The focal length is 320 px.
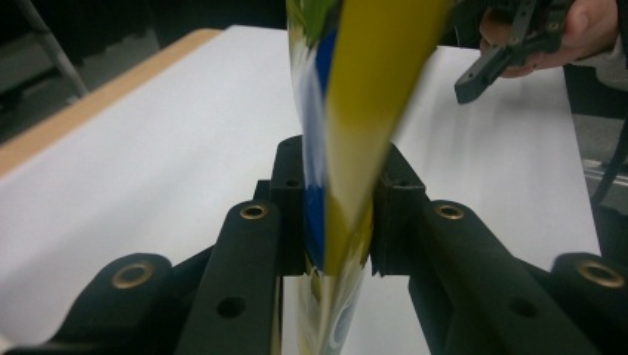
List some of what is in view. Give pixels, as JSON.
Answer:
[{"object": "pouch", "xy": [371, 89]}]

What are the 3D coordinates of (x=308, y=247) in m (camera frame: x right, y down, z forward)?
(-0.001, 0.020, 0.090)

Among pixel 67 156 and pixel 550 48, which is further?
pixel 67 156

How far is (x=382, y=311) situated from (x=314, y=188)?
15.2 centimetres

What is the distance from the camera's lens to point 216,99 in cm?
39.7

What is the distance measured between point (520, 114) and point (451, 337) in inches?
14.25

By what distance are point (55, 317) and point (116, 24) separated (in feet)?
7.98

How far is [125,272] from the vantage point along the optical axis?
0.06 m

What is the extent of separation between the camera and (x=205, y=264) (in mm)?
73

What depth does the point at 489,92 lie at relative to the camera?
1.260 ft

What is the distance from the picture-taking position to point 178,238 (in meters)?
0.25

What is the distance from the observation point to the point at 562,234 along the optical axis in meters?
0.24

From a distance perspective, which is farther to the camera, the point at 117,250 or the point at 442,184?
the point at 442,184

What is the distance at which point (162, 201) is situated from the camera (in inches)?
11.01

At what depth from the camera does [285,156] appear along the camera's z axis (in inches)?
4.05

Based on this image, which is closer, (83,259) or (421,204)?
(421,204)

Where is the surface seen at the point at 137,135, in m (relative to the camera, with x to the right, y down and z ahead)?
(-0.194, -0.047, 0.351)

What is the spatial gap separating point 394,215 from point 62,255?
27.3 cm
